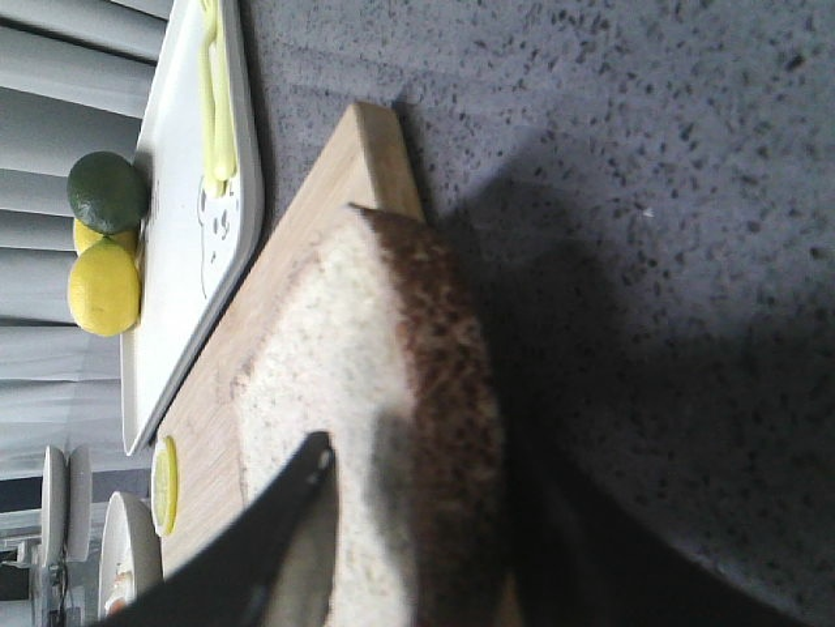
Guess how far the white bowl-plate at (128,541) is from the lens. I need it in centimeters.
44.6 cm
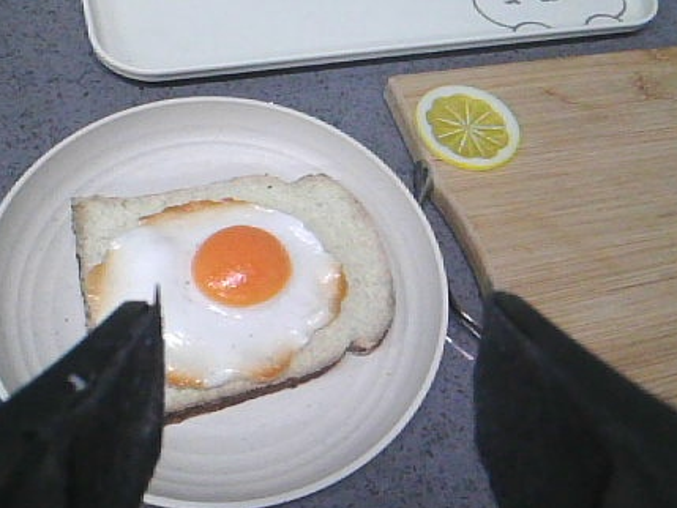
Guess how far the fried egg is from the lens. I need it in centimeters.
32.8 cm
